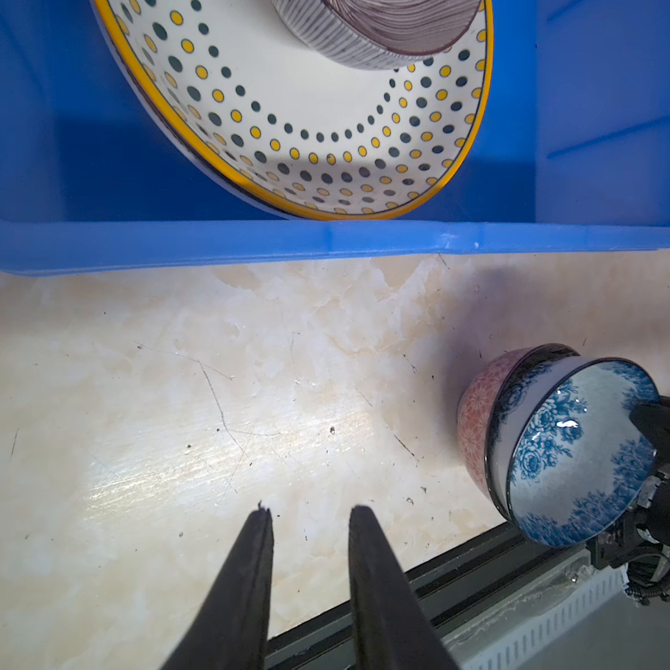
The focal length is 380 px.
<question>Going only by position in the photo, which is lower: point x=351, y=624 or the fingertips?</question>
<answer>point x=351, y=624</answer>
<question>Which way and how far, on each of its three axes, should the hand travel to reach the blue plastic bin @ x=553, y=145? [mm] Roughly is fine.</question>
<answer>198 millimeters right, 71 millimeters up, 257 millimeters forward</answer>
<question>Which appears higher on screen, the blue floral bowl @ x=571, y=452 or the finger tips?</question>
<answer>the blue floral bowl @ x=571, y=452</answer>
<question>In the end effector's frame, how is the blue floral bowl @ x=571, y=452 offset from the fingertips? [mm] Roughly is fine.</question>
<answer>194 millimeters right, 113 millimeters down, 139 millimeters forward</answer>
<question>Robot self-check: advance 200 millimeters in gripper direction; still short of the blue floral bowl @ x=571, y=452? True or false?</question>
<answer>false</answer>
